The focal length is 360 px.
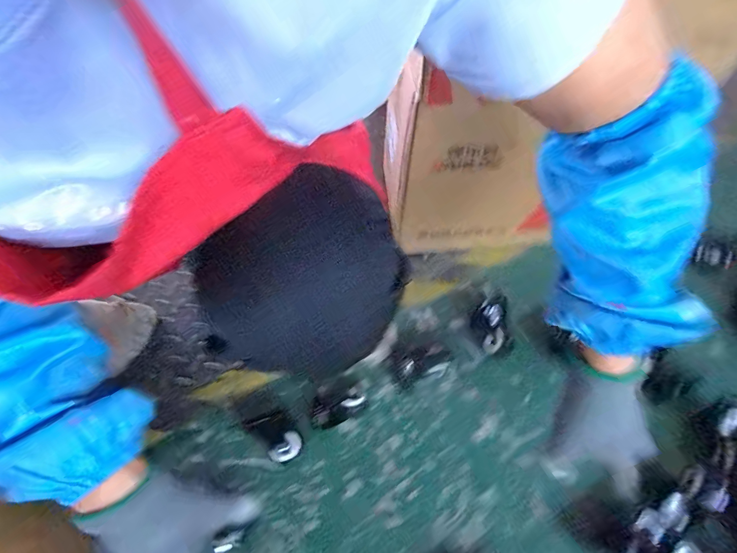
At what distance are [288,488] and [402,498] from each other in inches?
5.80

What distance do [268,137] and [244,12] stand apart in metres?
0.052

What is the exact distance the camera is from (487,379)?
0.539 meters

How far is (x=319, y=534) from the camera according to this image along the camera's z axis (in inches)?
17.49

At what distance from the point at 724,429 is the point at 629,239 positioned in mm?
425

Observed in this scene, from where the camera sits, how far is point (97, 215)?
0.566 feet

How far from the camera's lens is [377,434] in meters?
0.504

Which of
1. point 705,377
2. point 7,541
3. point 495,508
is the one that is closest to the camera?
point 7,541

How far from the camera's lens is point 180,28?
0.131 meters

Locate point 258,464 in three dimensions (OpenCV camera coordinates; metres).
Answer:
(-0.147, 0.251, 0.481)

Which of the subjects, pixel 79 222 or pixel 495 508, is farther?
pixel 495 508

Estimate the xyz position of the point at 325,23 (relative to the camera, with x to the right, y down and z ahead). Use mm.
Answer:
(-16, -92, 131)

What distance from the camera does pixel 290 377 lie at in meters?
0.548

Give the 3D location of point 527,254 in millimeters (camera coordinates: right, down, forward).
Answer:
(257, -35, 583)

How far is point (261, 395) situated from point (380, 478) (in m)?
0.207

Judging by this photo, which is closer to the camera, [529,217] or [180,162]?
[180,162]

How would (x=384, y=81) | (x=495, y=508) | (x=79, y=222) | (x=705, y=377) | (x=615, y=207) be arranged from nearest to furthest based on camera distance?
(x=384, y=81)
(x=79, y=222)
(x=615, y=207)
(x=495, y=508)
(x=705, y=377)

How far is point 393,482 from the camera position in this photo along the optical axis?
47.4cm

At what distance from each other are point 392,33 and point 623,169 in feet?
0.561

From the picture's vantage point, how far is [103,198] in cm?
17.1

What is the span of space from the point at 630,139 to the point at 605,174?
0.022 m

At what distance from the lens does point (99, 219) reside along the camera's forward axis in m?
0.174

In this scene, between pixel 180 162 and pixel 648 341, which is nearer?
pixel 180 162
